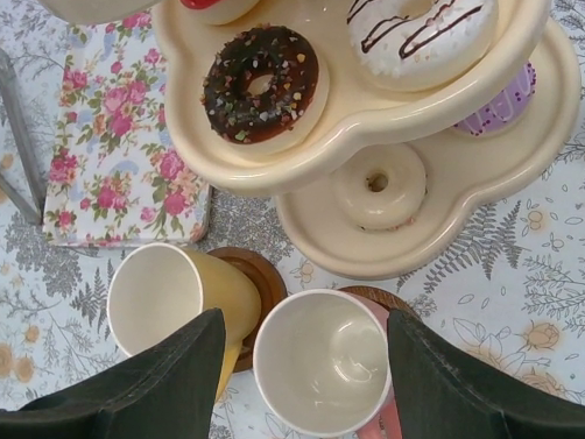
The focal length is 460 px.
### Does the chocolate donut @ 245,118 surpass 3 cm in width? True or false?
True

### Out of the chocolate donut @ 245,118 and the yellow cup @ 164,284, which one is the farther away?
The yellow cup

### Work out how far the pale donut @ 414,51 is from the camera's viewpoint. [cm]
19.6 cm

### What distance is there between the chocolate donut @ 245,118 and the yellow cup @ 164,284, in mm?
165 mm

